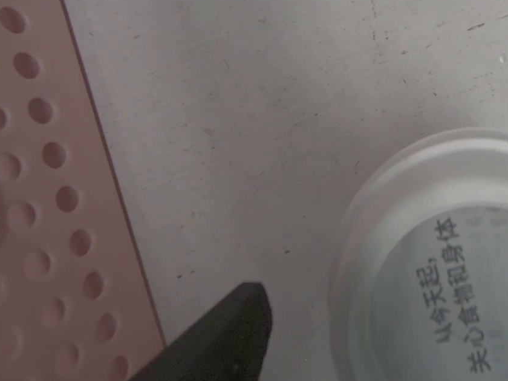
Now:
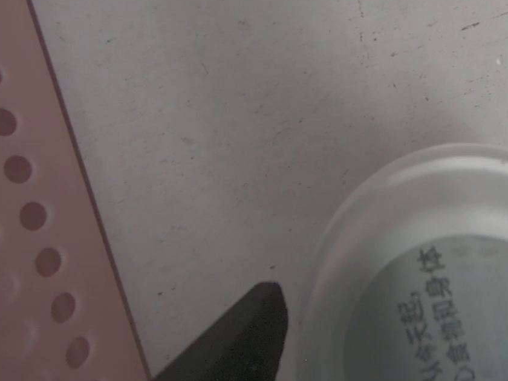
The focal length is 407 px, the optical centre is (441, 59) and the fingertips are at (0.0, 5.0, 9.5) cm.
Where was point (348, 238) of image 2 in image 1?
[371, 212]
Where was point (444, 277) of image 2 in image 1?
[458, 245]
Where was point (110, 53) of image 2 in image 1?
[137, 48]
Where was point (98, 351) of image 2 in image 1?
[123, 327]
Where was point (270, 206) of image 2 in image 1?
[285, 194]
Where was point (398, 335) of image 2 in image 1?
[416, 298]
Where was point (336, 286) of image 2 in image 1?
[361, 254]
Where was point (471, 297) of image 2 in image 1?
[481, 263]
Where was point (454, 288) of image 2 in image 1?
[467, 255]
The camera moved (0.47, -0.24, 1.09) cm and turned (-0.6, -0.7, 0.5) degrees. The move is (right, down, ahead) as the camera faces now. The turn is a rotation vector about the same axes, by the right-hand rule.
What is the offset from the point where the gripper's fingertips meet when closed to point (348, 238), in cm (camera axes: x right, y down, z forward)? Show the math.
In image 1: (371, 212)
Lens distortion: small
Corrected for the turn = (371, 212) rotated by (0.6, 0.7, -0.5) degrees = (378, 207)
Parallax in y = 207 − 238 = -31 px
Pixels from centre = 207 − 59 = 148 px
Depth = (focal length × move down − pixels from centre × move ahead) ÷ parallax = (407 × (-0.24) − 148 × 1.09) ÷ (-31) = (-97.68 − 161.32) ÷ (-31) = -259 ÷ (-31) = 8.4 cm
Right of the camera ≈ -1.9 cm
Down from the camera ≈ 3.5 cm
Offset = (right, down, depth) − fingertips = (-1.9, 3.5, 8.4) − (0.0, 5.0, 9.5) = (-1.9, -1.5, -1.1) cm
Would the fingertips close on that exact spot? no
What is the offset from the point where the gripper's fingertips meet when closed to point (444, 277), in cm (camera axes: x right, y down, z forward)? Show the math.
In image 1: (458, 245)
Lens distortion: small
Corrected for the turn = (458, 245) rotated by (0.6, 0.7, -0.5) degrees = (464, 240)
Parallax in y = 240 − 277 = -37 px
Pixels from centre = 240 − 59 = 181 px
Depth = (focal length × move down − pixels from centre × move ahead) ÷ parallax = (407 × (-0.24) − 181 × 1.09) ÷ (-37) = (-97.68 − 197.29) ÷ (-37) = -294.97 ÷ (-37) = 8.0 cm
Right of the camera ≈ 0.0 cm
Down from the camera ≈ 4.0 cm
Offset = (right, down, depth) − fingertips = (0.0, 4.0, 8.0) − (0.0, 5.0, 9.5) = (0.0, -1.0, -1.5) cm
Would the fingertips close on that exact spot? maybe
